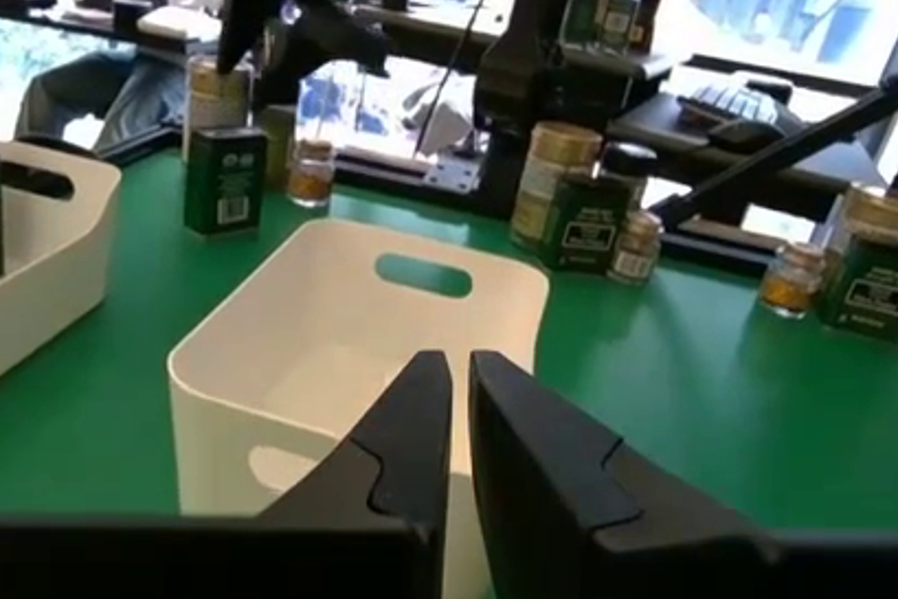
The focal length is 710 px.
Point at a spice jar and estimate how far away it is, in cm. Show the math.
Position in the image: (793, 277)
Edge pixels: (777, 312), (810, 245)
Size in the image = √((810 - 777)² + (312 - 245)²) = 75 px
Physical size ≈ 6.4 cm
Distance = focal length · physical size / size in the image = 710 · 6.4 / 75 = 60.6 cm
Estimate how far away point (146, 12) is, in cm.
218.6
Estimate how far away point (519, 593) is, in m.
0.08
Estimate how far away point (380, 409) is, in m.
0.08
